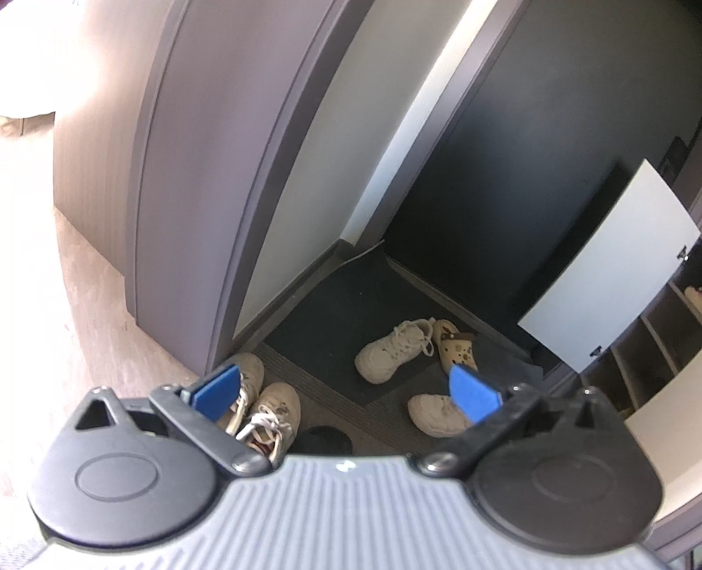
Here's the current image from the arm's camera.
**Question:** Estimate the true distance between point (261,289) and point (409,413).
Options: 74.6 cm | 47.1 cm
**Answer:** 47.1 cm

**Question:** Which of point (421,340) or point (203,45) is the shorter distance from the camera?
Options: point (421,340) | point (203,45)
**Answer:** point (203,45)

**Question:** Along the viewing direction, how far away is point (261,289)?
Options: 17.3 cm | 33.5 cm | 64.9 cm
**Answer:** 64.9 cm

**Question:** How much depth separates point (409,413) from point (337,243)?
Options: 36.9 cm | 74.3 cm
**Answer:** 36.9 cm

**Question:** Camera distance of point (439,254)?
Options: 28.3 cm | 126.9 cm | 13.4 cm | 59.9 cm
**Answer:** 126.9 cm

**Question:** camera to point (340,44) distance pls
Options: 13.3 cm | 57.5 cm | 119.5 cm | 27.7 cm
**Answer:** 27.7 cm

